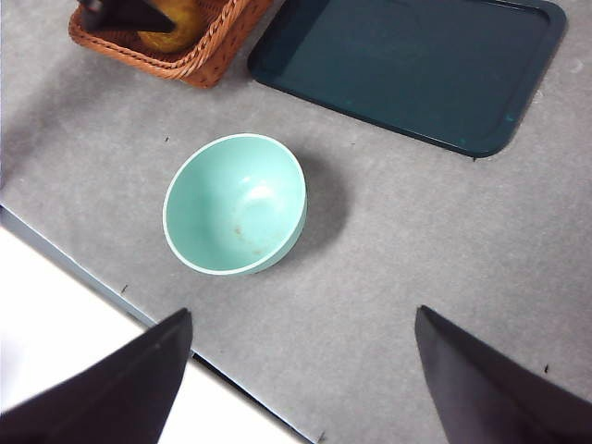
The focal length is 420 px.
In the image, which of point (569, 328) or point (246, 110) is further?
point (246, 110)

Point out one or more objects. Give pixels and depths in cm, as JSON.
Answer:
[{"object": "bowl", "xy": [236, 205], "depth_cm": 38.2}]

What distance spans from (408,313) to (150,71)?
321 mm

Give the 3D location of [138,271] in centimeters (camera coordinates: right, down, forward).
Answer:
(-15.5, 4.8, 39.3)

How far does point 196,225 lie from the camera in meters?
0.356

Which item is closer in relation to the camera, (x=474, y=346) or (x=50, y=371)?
(x=474, y=346)

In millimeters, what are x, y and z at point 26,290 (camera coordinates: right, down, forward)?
(-276, 70, 418)

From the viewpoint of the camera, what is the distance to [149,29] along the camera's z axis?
0.410 metres

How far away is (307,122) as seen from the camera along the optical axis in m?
0.402

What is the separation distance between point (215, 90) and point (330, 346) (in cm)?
29.0

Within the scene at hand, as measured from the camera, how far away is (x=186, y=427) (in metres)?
0.329

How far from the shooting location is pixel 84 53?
52.3cm

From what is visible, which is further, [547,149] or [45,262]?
[45,262]

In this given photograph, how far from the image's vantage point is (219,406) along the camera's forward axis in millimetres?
329

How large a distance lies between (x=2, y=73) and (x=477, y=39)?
587 millimetres

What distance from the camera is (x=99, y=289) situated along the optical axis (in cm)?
40.2

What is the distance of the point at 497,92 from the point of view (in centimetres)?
35.6

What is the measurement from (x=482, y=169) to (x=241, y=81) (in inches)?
10.06
